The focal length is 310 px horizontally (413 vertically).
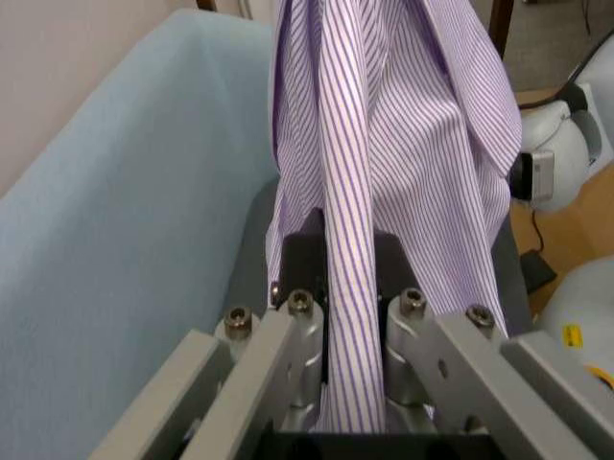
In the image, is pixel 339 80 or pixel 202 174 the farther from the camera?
pixel 202 174

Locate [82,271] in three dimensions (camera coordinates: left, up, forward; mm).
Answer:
(302, -41, 424)

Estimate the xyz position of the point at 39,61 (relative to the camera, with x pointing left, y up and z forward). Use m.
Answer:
(0.389, 0.188, 0.457)

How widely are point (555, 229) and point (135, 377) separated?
1300 millimetres

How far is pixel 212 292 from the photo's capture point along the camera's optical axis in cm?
68.8

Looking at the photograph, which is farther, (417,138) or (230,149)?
(230,149)

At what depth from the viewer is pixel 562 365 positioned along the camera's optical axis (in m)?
0.069

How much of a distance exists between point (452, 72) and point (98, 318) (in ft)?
1.588

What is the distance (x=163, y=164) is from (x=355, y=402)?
22.22 inches

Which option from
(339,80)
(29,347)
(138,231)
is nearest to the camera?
(339,80)

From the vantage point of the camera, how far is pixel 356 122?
4.42 inches

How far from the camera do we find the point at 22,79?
17.23 inches

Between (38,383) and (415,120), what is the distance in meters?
0.461

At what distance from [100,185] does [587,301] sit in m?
0.959

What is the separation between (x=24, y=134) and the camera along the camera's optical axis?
0.440 m

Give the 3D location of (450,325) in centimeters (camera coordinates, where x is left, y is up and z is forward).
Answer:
(-3.7, -1.8, 7.9)

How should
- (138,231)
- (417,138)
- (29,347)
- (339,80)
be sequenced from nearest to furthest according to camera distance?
(339,80) → (417,138) → (29,347) → (138,231)

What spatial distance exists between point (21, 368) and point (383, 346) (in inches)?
17.31

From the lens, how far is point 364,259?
4.07 inches

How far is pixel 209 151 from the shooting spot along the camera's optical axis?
2.284 feet

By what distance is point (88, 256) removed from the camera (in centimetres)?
43.3

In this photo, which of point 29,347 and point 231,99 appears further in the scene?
point 231,99

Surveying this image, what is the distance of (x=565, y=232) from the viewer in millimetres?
1066
